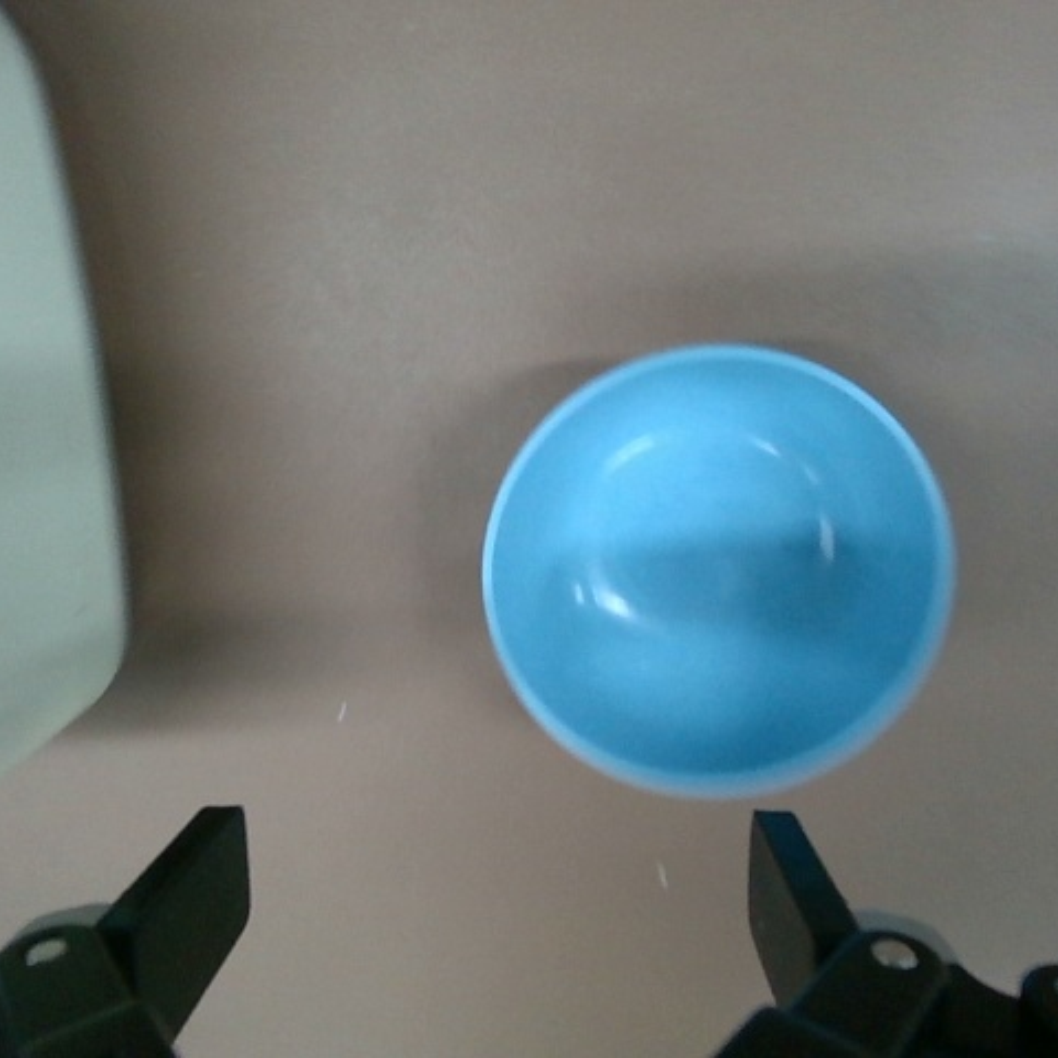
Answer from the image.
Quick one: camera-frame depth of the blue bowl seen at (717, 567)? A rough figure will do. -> 11 in from the camera.
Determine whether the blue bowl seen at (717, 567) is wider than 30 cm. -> no
